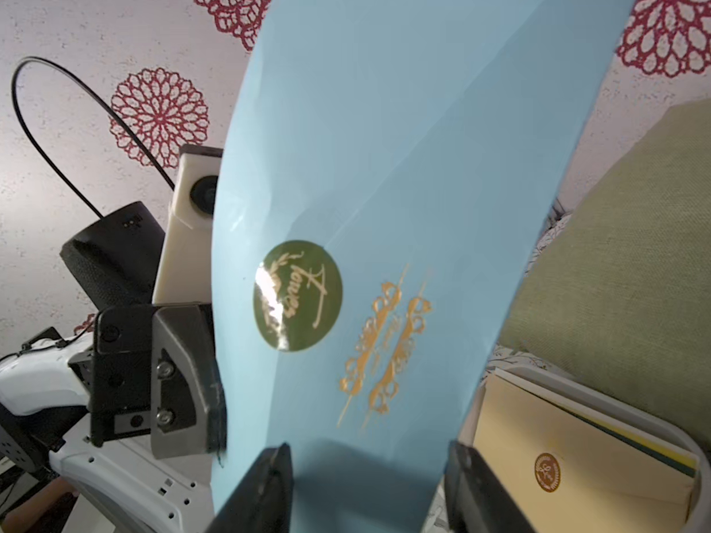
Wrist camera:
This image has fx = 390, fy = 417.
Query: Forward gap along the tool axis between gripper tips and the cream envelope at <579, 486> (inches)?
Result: Around 5.7in
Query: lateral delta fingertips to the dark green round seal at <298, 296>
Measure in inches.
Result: Left by 0.8in
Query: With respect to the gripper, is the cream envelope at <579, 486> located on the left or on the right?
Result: Right
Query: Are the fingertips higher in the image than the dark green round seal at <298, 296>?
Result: No
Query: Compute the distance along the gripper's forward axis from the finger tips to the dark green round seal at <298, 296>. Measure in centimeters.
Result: Around 2.8cm
